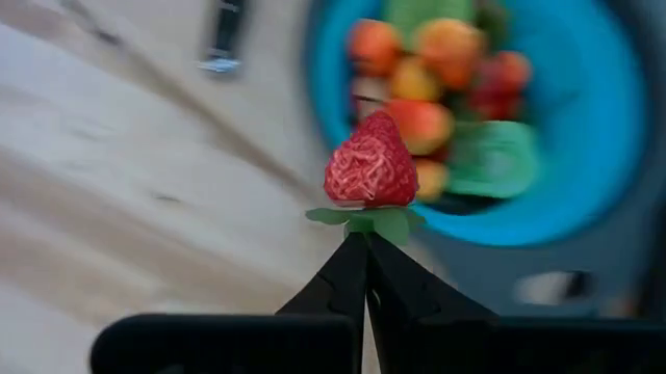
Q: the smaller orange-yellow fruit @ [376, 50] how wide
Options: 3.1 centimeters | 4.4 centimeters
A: 3.1 centimeters
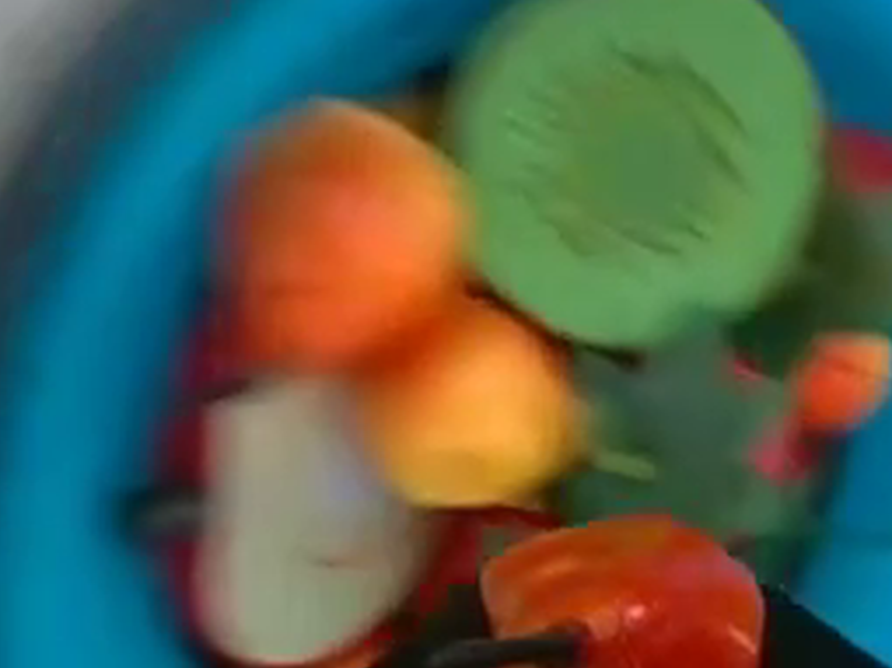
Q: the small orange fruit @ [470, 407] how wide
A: 2.9 centimeters
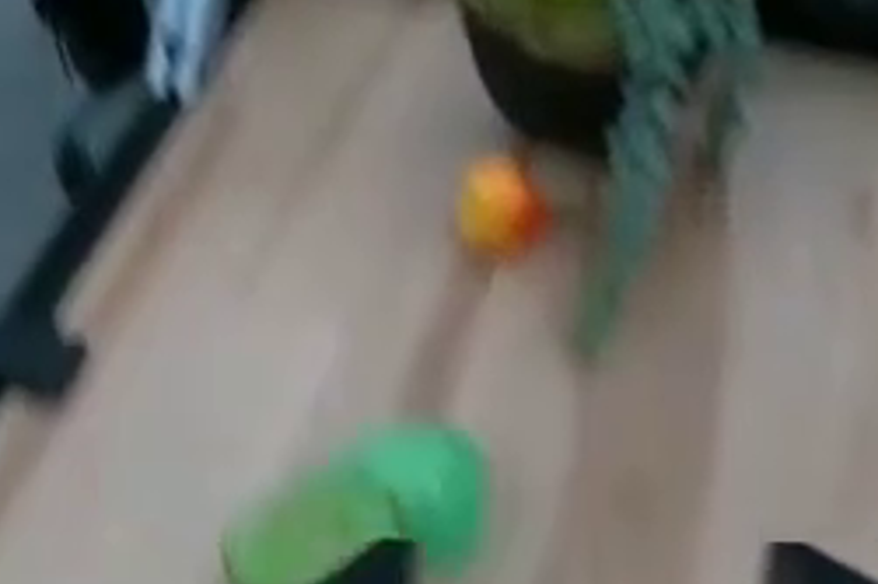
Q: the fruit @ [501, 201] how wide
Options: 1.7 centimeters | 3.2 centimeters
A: 3.2 centimeters
